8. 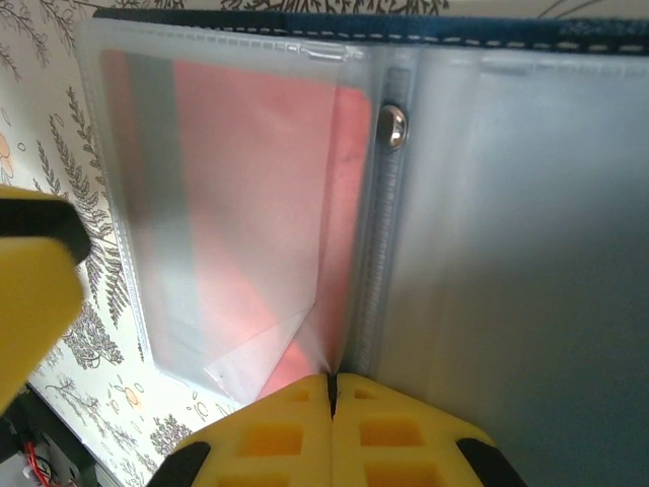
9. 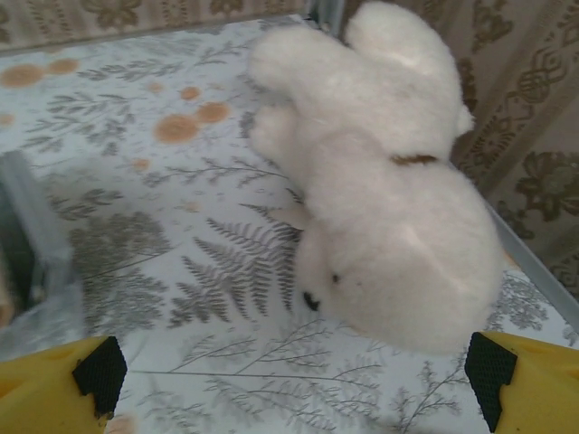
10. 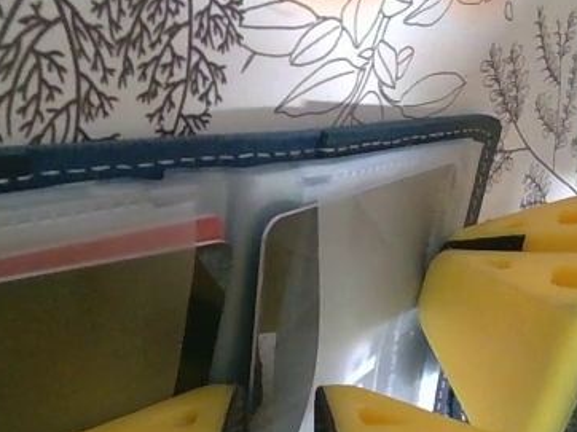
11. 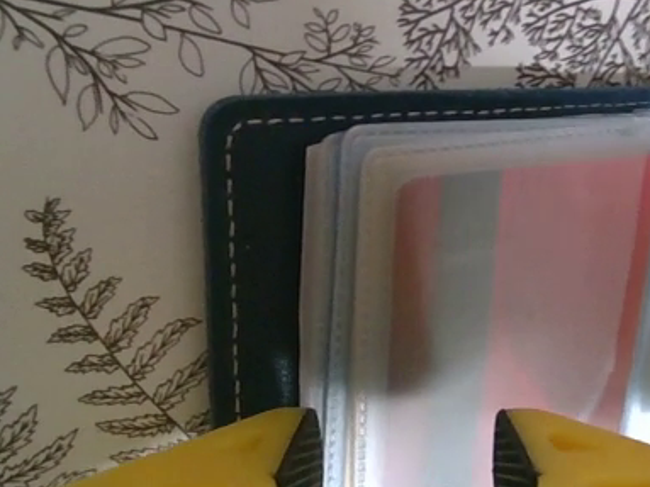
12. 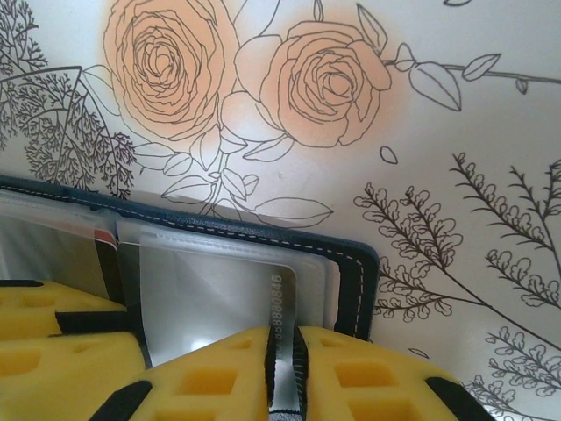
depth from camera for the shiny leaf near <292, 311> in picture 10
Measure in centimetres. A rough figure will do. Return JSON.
{"estimate_cm": 10}
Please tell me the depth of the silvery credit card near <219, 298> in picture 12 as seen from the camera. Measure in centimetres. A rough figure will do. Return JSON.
{"estimate_cm": 10}
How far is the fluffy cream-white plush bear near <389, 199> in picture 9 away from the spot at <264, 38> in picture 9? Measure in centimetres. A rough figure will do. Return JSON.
{"estimate_cm": 15}
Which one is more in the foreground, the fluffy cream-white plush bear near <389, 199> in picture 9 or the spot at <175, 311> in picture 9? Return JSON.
{"estimate": "fluffy cream-white plush bear near <389, 199> in picture 9"}
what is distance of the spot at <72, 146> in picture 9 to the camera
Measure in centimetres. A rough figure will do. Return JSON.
{"estimate_cm": 31}
